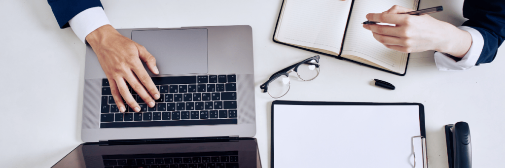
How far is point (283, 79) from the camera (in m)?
0.737
